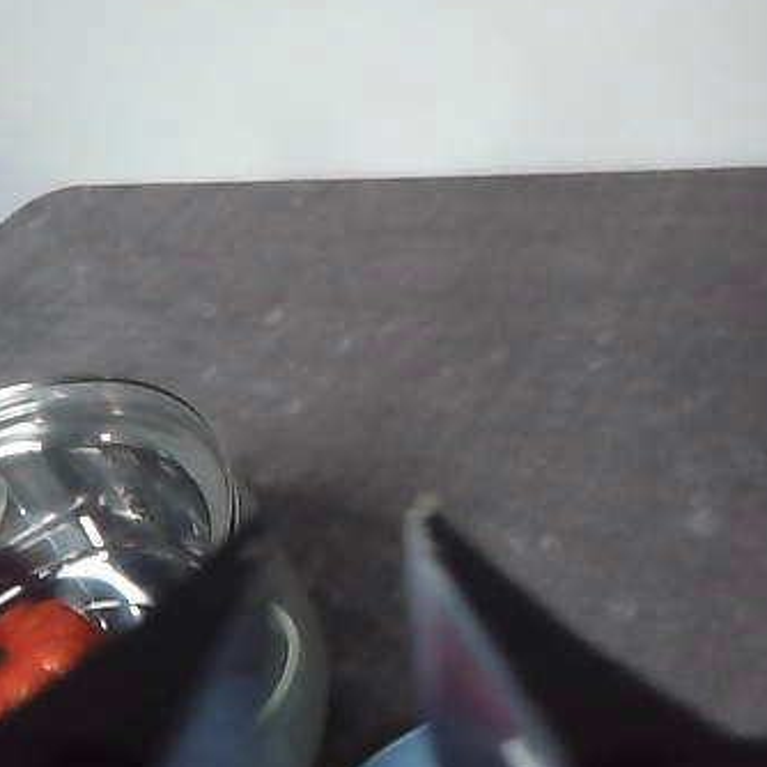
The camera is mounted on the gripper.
10 centimetres forward along the gripper axis — would that still leave it short of the pumpkin at x=5, y=657?
Answer:
yep
Q: in the gripper frame, how should the end effector translate to align with the pumpkin at x=5, y=657? Round it. Don't use digits.
Answer:
fourteen centimetres left, twenty-one centimetres down
Is the lid at x=120, y=481 right of the gripper or left of it?
Answer:
left
Suppose you drive the end effector forward by 63 centimetres. Would you still come up short of the lid at x=120, y=481?
Answer:
nope
